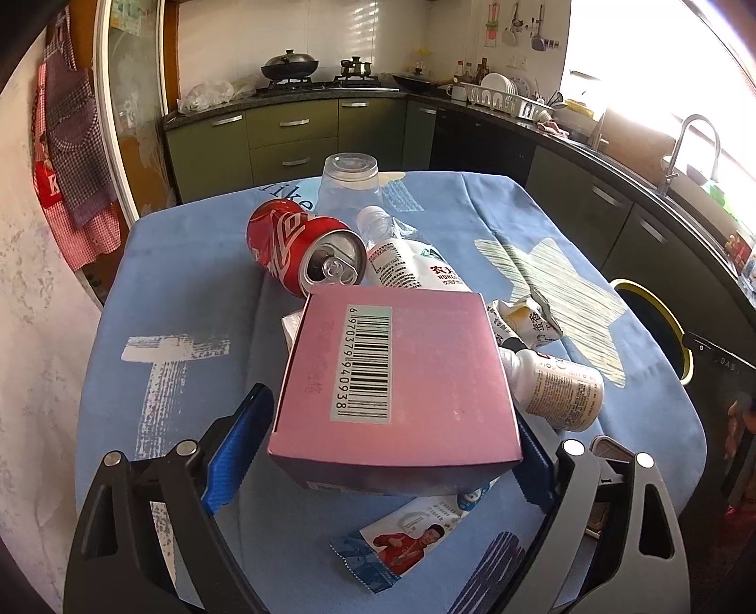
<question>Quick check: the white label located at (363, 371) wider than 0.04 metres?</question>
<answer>no</answer>
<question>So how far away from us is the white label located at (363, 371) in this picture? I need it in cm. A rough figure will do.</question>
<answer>9 centimetres</answer>
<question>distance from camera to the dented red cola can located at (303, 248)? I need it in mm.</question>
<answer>173 millimetres</answer>
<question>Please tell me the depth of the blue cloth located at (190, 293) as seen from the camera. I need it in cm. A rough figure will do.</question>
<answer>24 centimetres</answer>
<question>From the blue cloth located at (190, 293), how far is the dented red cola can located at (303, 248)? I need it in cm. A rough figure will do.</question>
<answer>15 centimetres</answer>
